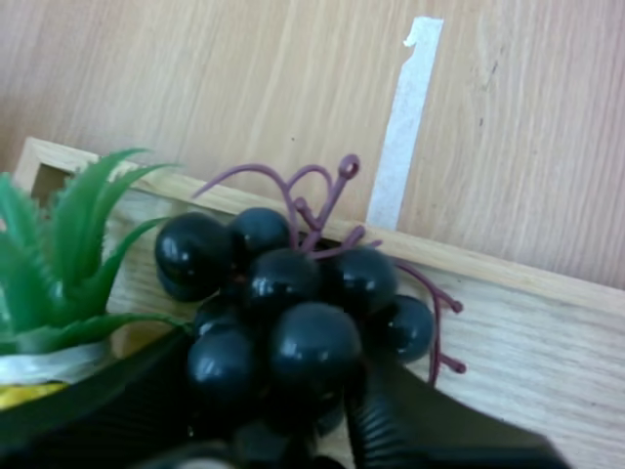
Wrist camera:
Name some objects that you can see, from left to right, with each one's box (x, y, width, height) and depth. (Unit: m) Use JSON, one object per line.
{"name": "green pineapple", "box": [0, 149, 182, 206], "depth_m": 0.104}
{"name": "wooden tray", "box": [15, 139, 610, 330], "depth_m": 0.131}
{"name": "white tape strip", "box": [366, 17, 77, 213], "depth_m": 0.149}

